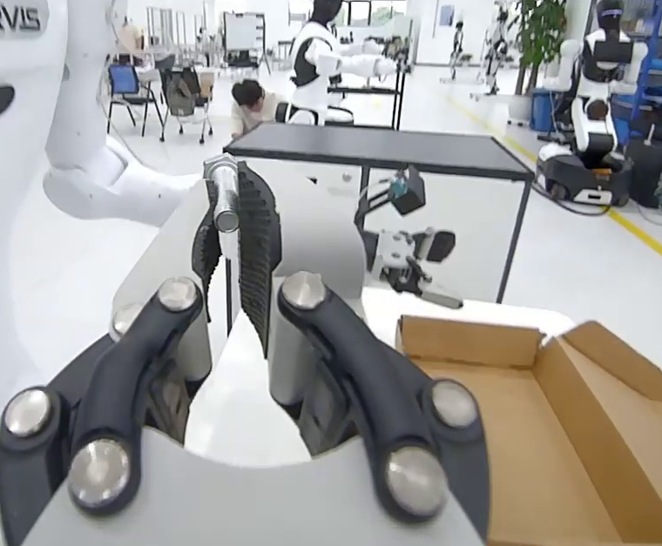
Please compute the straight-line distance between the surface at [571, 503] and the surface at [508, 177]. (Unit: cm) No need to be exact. 68 centimetres.
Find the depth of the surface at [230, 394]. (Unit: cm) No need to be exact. 60 centimetres.
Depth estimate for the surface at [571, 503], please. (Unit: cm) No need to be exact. 53 centimetres.
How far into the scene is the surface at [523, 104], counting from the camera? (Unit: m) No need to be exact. 5.24 metres.
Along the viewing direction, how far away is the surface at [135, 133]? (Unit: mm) 4370 millimetres.
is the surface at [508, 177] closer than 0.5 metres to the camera No.
